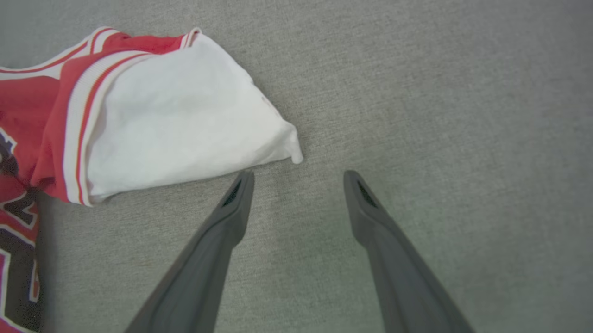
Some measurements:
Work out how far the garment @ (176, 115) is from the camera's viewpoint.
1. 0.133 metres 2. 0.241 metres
1
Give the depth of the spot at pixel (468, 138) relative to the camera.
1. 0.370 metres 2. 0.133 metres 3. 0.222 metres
2
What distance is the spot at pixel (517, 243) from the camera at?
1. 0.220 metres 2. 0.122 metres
2
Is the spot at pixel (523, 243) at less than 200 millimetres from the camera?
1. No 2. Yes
2
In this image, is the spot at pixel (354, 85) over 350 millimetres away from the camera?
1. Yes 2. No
2
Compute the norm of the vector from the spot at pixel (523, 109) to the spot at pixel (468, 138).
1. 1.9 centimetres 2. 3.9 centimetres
2
